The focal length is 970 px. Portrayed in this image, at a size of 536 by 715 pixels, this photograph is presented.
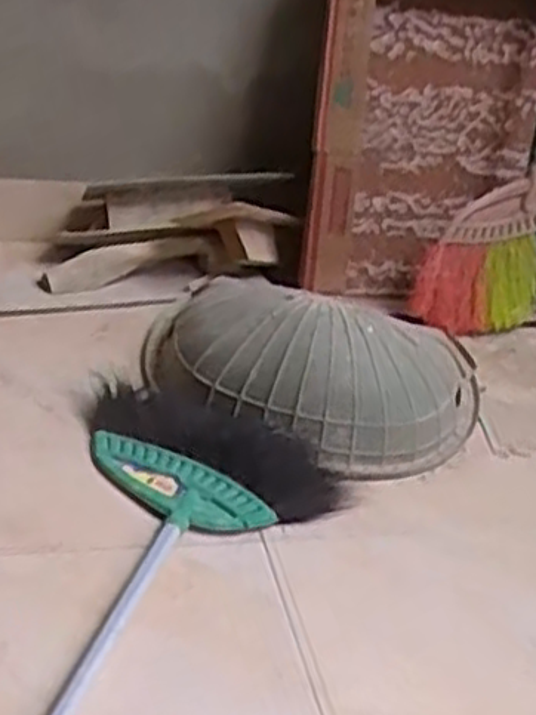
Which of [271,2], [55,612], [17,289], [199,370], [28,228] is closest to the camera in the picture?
[55,612]

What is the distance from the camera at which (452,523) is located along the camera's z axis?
1.093m

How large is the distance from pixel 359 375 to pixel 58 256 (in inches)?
21.15

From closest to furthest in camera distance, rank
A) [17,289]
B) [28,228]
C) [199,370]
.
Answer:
[199,370]
[17,289]
[28,228]

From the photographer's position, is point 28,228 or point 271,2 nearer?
point 28,228

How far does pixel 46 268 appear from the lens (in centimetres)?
139.7

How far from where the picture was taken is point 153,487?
105.1 cm

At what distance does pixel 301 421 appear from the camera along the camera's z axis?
44.17 inches

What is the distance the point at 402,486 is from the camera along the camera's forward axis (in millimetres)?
1142

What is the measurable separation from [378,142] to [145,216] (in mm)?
366

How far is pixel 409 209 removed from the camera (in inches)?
60.45

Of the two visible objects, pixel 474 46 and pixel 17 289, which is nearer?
pixel 17 289

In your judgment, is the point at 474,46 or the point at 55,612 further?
the point at 474,46

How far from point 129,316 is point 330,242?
326 millimetres

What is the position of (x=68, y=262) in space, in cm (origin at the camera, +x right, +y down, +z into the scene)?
(-28.8, -13.5, 140.1)

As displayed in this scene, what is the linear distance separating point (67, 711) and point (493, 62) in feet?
3.890

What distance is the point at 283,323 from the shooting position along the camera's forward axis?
115.8 cm

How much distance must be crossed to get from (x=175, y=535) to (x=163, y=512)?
0.155 feet

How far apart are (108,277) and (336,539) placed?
0.576 m

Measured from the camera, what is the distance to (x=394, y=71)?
1.503 meters

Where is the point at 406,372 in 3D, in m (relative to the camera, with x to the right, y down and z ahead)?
(0.164, 0.020, 1.174)

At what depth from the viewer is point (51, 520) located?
0.988 metres

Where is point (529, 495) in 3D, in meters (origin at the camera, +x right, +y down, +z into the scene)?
(0.311, 0.166, 1.170)
